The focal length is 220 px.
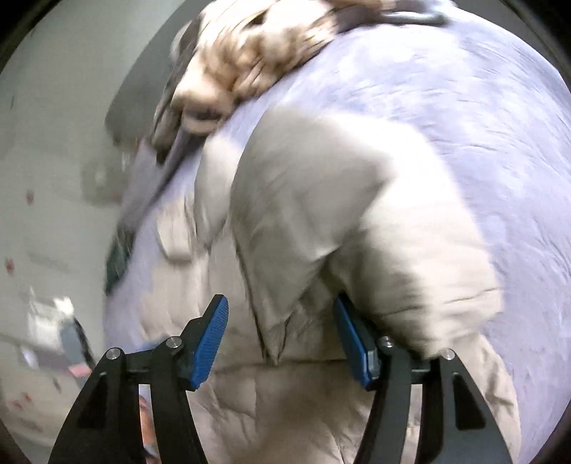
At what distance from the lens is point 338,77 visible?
23.6cm

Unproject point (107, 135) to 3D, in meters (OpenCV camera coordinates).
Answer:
(-1.324, -0.791, 1.121)

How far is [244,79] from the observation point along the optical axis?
1.218 ft

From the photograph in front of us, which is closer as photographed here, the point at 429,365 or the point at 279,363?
the point at 429,365

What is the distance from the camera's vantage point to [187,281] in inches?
10.10

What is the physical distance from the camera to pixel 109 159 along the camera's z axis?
4.140 feet

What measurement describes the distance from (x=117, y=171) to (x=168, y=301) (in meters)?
1.732

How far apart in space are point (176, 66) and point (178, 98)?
0.116m

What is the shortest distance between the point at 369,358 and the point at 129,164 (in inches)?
75.91

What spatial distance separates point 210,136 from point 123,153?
1.427 m

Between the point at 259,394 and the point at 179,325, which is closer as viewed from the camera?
the point at 259,394

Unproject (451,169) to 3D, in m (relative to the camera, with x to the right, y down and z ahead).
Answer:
(0.134, -0.056, 0.129)

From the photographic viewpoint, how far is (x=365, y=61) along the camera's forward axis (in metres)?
0.210

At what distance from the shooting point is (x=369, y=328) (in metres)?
0.083

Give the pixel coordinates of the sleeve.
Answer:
(339,228)

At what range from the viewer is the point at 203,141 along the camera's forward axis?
1.616 feet

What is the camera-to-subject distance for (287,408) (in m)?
0.132

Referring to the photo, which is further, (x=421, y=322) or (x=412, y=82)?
(x=412, y=82)
